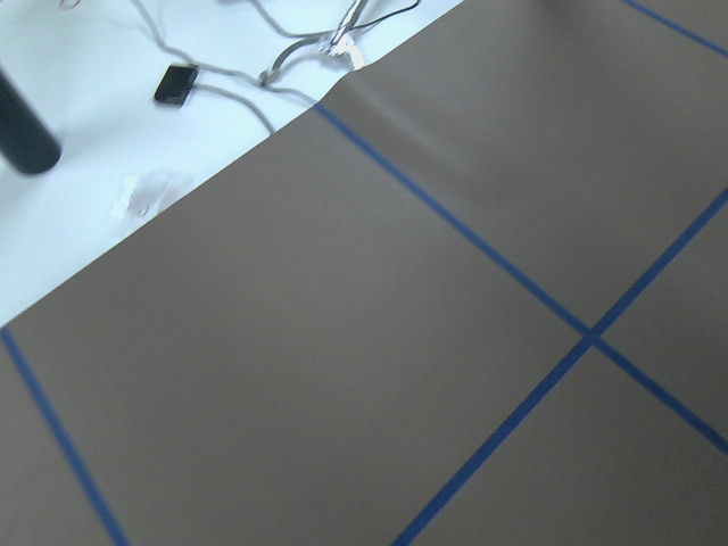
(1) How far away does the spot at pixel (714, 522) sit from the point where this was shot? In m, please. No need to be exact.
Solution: 0.40 m
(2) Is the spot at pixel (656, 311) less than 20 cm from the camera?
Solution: no
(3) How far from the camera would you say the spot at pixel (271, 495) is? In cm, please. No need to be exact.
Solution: 43 cm
